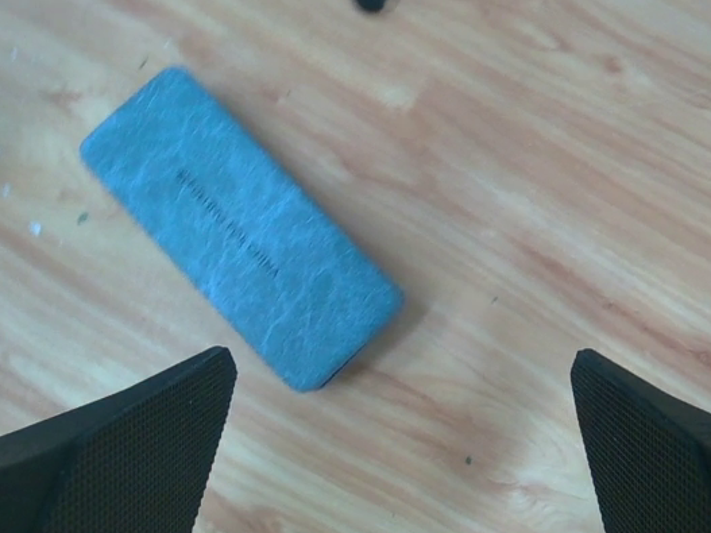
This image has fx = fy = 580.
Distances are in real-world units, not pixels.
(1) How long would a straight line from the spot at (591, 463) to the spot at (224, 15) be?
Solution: Approx. 29.5 cm
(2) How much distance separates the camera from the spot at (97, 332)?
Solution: Approx. 31.3 cm
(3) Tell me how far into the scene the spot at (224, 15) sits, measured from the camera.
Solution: Approx. 32.6 cm
